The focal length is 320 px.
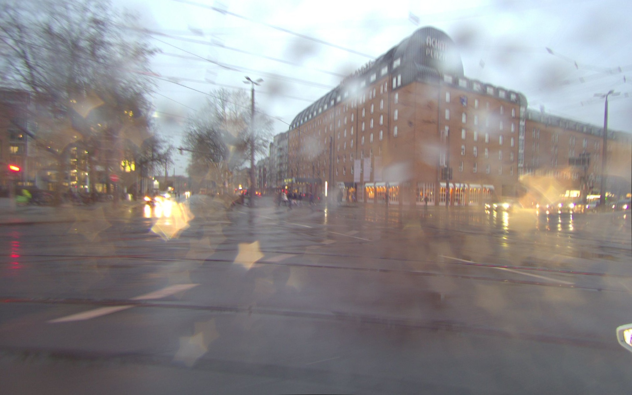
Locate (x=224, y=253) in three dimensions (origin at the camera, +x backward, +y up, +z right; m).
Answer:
(-8.15, -1.30, -2.37)

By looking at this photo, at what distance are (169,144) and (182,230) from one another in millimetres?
70651

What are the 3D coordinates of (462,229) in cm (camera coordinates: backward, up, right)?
(-1493, -131, 666)

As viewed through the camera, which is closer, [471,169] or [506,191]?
[471,169]

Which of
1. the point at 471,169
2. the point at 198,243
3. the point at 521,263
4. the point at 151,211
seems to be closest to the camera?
the point at 521,263

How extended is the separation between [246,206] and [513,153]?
57616 mm

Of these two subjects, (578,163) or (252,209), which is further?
(578,163)

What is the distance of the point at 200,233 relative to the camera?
39.0ft

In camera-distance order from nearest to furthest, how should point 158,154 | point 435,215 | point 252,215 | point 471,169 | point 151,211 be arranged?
1. point 252,215
2. point 151,211
3. point 435,215
4. point 471,169
5. point 158,154

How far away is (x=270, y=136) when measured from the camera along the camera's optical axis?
67.3 meters

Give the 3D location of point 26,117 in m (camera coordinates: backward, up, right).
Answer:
(-25.71, 6.30, -23.18)

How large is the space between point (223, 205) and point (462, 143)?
1699 inches

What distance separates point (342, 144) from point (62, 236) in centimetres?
6720

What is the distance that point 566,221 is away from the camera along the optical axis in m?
34.8

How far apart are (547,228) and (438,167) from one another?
21.4 meters

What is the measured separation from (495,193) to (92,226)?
6467cm

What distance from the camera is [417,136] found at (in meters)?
52.4

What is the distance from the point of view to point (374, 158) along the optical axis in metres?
53.7

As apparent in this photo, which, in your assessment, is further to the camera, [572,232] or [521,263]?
[572,232]

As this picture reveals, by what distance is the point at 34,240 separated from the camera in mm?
9718

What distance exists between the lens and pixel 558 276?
21.5 feet

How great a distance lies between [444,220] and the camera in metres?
50.1

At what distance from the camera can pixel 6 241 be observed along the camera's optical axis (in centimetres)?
963
